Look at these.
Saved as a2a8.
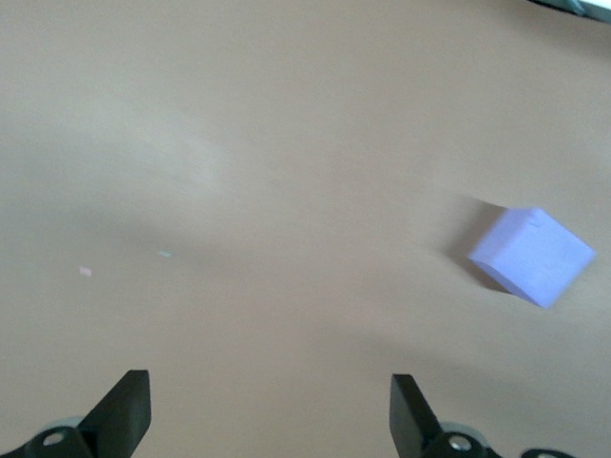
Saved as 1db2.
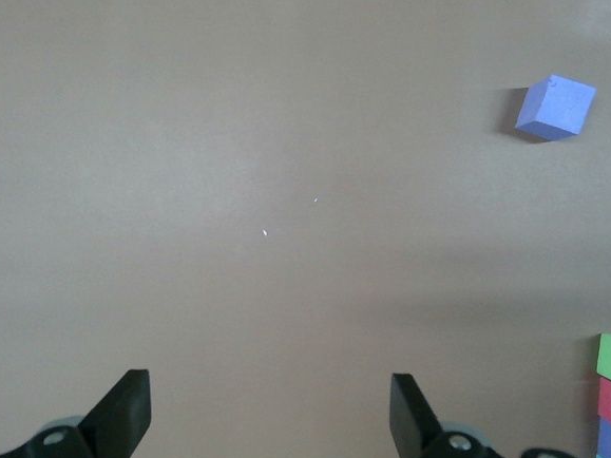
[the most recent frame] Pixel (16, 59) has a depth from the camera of 24in.
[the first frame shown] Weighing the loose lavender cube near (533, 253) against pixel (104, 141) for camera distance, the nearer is the loose lavender cube near (533, 253).
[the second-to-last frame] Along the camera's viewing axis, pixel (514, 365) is 16in out.
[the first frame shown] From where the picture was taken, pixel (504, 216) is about 15in away.
